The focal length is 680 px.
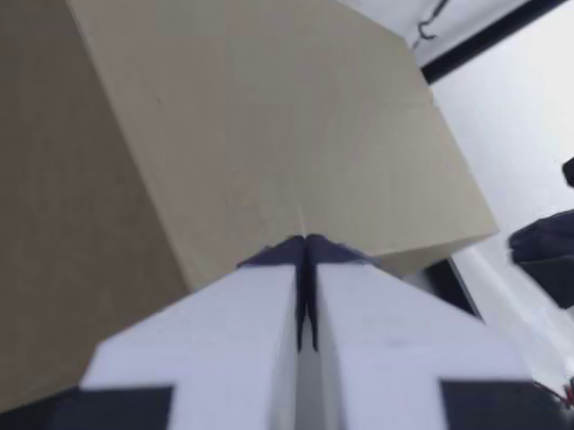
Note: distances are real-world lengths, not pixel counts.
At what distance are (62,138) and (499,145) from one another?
2.054 ft

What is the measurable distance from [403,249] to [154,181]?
0.18 m

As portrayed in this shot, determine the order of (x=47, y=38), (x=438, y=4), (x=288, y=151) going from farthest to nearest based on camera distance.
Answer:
(x=438, y=4) > (x=288, y=151) > (x=47, y=38)

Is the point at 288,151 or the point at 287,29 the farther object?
the point at 287,29

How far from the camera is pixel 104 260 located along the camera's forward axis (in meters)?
0.22

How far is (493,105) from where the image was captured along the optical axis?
0.74m

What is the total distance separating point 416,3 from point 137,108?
1.525ft

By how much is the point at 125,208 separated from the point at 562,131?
0.64 m

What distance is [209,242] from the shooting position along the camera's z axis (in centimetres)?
22.1

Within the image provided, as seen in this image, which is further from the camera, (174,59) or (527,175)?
(527,175)

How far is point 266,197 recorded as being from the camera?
0.26m

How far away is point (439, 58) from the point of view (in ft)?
2.34

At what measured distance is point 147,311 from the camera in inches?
8.34

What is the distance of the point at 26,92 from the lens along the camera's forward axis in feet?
0.76

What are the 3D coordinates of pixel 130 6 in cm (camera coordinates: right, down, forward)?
(-5.7, -7.6, 25.0)

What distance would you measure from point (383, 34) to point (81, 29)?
1.140 ft

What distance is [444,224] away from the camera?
1.414 ft

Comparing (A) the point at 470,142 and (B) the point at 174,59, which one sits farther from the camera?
(A) the point at 470,142

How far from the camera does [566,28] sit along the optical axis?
680 millimetres

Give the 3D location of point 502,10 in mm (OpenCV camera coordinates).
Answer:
(216, -206, 674)

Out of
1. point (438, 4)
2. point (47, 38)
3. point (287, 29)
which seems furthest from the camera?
point (438, 4)

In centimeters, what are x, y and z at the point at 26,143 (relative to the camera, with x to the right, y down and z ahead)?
(-8.8, -2.4, 23.3)

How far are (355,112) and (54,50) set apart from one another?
0.20 meters
